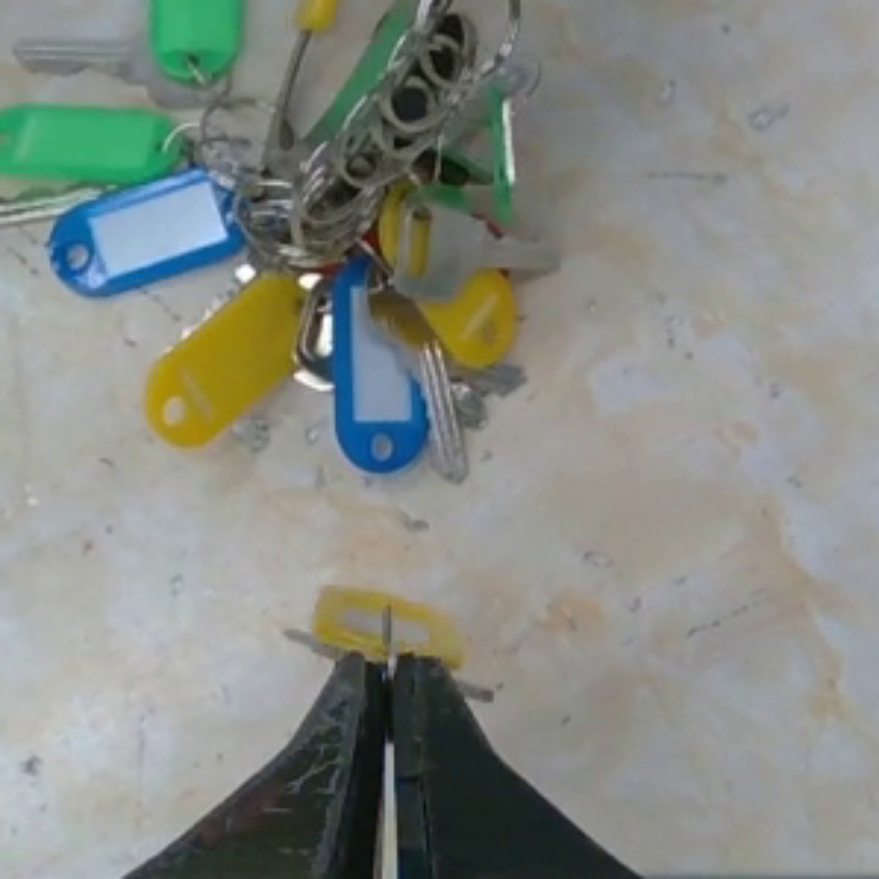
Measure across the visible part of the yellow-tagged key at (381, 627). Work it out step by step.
True span ≈ 3.5 cm
Edges: (312, 617), (463, 639)
Span in pixels = √((463 - 312)² + (639 - 617)²) = 153 px
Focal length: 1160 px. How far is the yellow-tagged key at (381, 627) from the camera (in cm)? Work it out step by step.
Depth = focal length · true span / span in pixels = 1160 · 3.5 / 153 = 26.5 cm
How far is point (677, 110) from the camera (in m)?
0.279
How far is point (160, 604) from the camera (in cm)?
26.2
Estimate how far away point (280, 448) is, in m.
0.267
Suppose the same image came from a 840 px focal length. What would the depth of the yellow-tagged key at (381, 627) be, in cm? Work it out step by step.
Depth = focal length · true span / span in pixels = 840 · 3.5 / 153 = 19.2 cm
